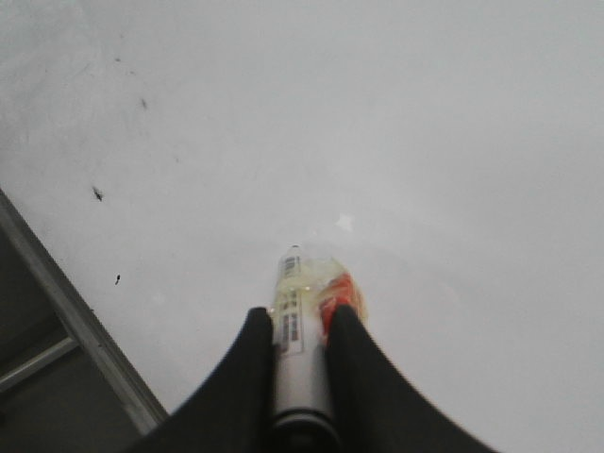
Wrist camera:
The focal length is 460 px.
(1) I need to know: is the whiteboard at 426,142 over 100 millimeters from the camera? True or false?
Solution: True.
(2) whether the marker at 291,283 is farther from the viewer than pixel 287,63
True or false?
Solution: False.
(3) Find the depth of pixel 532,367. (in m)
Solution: It's about 0.167 meters away.
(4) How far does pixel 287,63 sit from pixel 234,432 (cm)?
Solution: About 21.4 centimeters.
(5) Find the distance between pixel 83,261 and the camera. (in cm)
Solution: Somewhere near 31.7 centimeters.
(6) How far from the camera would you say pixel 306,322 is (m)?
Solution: About 0.107 meters.
